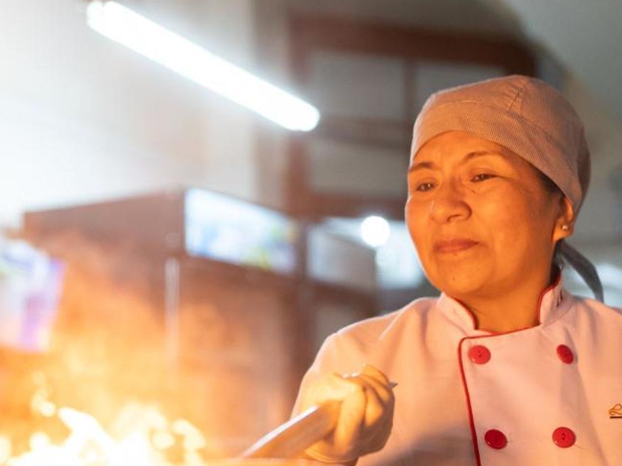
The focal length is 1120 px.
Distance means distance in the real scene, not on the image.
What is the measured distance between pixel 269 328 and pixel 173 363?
2.63ft

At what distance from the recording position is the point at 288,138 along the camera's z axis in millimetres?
6176

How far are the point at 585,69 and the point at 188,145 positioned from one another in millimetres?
2803

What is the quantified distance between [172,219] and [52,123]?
3.34 ft

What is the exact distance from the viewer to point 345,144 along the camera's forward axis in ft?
20.3

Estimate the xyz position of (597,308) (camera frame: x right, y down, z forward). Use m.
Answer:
(0.45, 0.12, 1.79)

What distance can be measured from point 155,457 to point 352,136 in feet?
15.9

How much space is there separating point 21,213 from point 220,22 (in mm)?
2002

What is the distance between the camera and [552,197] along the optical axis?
176cm

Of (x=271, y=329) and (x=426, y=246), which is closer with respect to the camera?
(x=426, y=246)

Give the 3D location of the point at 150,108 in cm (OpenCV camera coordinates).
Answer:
(-87, -67, 600)

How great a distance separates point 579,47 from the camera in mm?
3828

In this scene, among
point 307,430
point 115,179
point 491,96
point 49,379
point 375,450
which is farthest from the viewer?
point 115,179

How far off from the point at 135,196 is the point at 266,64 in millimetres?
1869

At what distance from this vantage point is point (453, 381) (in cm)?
167

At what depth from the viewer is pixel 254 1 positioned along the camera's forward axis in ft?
20.8

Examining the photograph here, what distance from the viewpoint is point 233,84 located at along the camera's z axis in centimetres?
408

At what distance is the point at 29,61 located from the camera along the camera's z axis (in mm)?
5166

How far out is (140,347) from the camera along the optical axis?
4.70 metres

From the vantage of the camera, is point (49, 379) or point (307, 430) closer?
point (307, 430)

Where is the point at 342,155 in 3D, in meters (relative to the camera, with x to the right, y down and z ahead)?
(0.17, -0.43, 6.28)

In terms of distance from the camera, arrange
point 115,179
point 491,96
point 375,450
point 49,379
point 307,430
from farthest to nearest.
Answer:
point 115,179, point 49,379, point 491,96, point 375,450, point 307,430
